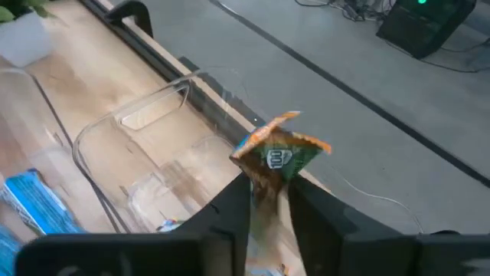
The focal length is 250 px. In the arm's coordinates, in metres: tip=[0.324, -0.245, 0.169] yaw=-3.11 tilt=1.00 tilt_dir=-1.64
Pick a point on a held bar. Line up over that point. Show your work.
Held bar: at (279, 153)
Spot straight below the gripper: (269, 182)
Error right in the picture ≈ -0.001 m
Error up in the picture ≈ 0.002 m
Picture right, in the arm's axes = (cos(yaw), sin(yaw)) = (cos(-3.11), sin(-3.11)) = (-1.000, -0.032)
Picture up, in the arm's axes = (-sin(yaw), cos(yaw)) = (0.032, -1.000)
Move = error right · picture right + error up · picture up = -0.001 · (-1.000, -0.032) + 0.002 · (0.032, -1.000) = (0.001, -0.002) m
Goal = tip + move = (0.324, -0.245) + (0.001, -0.002) = (0.325, -0.247) m
Length of the move = √(0.001² + (-0.002)²) = 0.002 m
Lined up already (within 0.02 m)? 0.002 < 0.02, so yes
